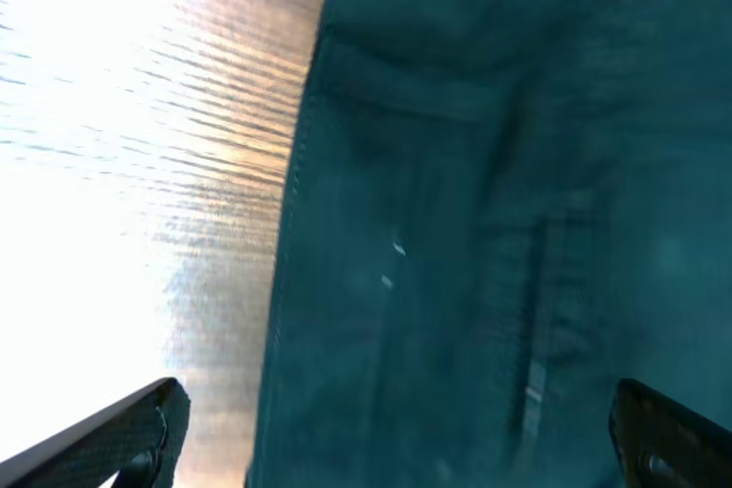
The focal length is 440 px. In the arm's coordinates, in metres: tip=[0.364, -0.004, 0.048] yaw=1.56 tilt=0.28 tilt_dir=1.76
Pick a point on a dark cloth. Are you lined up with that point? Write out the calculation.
Dark cloth: pixel (559, 217)
Going straight down, the gripper lands at: (360, 303)
Error right in the picture ≈ 0.068 m
Error up in the picture ≈ 0.020 m
Picture right, in the arm's axes = (cos(yaw), sin(yaw)) = (cos(1.56), sin(1.56)) = (0.011, 1.000)
Picture up, in the arm's axes = (-sin(yaw), cos(yaw)) = (-1.000, 0.011)
Move = error right × picture right + error up × picture up = 0.068 × (0.011, 1.000) + 0.020 × (-1.000, 0.011) = (-0.019, 0.068) m
Goal = tip + move = (0.364, -0.004) + (-0.019, 0.068) = (0.345, 0.064) m
Distance to move = √((-0.019)² + 0.068²) = 0.071 m
Lined up (within 0.02 m)? 0.071 ≥ 0.02, so no
